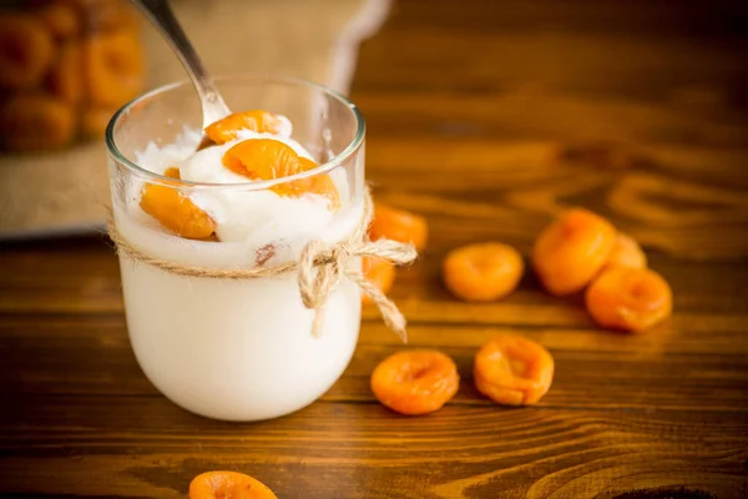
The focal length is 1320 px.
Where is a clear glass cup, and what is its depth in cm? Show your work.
Position in the image: (236, 314)
Edges: (236, 77), (238, 419)
Span in pixels = sqrt((238 - 236)^2 + (419 - 77)^2) = 342 px
Real span: about 10.6 cm
Depth = focal length * real span / span in pixels = 1320 * 10.6 / 342 = 40.9 cm
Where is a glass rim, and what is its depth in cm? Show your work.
Position in the image: (237, 185)
Edges: (105, 140), (364, 127)
Span in pixels = sqrt((364 - 105)^2 + (140 - 127)^2) = 259 px
Real span: about 7.8 cm
Depth = focal length * real span / span in pixels = 1320 * 7.8 / 259 = 39.8 cm
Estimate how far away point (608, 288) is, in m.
0.481
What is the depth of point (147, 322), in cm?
41.4
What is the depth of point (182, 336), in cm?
40.5
